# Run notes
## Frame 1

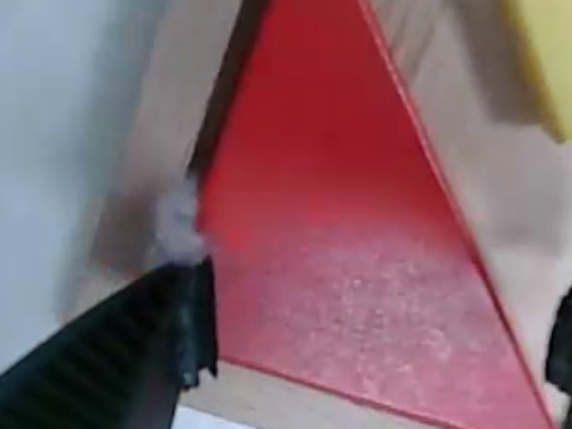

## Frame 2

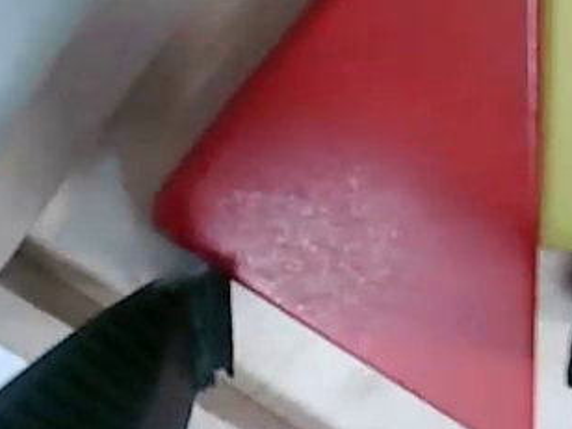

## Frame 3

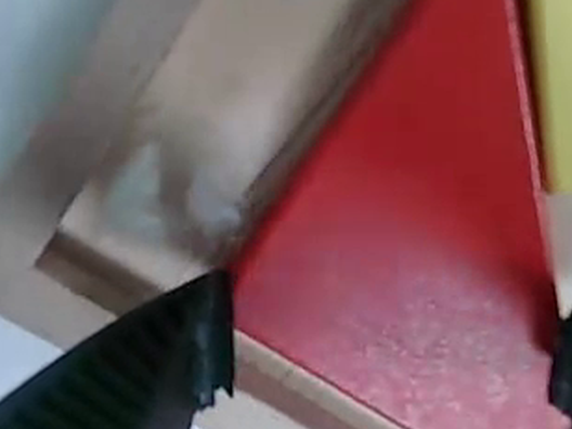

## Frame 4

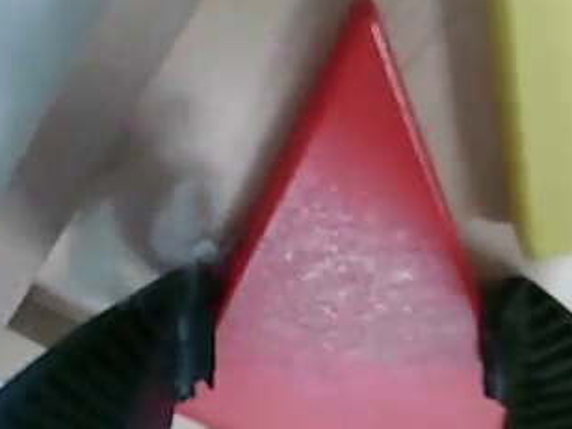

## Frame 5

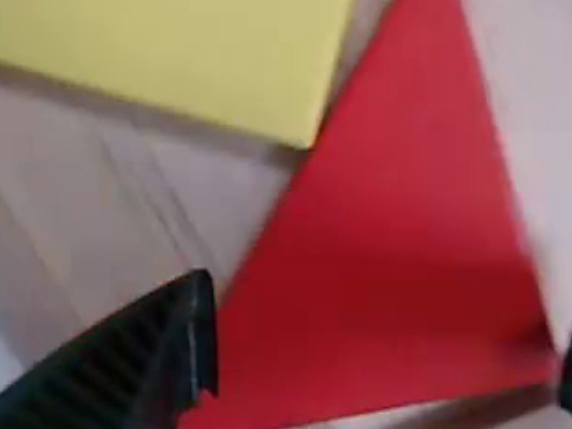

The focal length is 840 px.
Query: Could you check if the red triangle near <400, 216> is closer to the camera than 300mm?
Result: yes
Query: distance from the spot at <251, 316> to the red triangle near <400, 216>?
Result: 34mm
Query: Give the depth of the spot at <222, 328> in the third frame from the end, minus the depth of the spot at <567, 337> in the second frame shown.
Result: -26mm
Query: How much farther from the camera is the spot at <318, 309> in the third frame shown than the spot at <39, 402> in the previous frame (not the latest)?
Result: 37mm
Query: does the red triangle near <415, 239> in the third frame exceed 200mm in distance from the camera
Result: no
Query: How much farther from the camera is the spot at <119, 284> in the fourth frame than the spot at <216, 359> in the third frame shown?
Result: 22mm
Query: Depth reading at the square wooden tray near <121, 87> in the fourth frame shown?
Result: 117mm
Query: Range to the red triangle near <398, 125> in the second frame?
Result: 122mm
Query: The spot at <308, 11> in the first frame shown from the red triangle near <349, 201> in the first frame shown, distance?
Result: 32mm
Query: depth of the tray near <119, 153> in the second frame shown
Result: 130mm
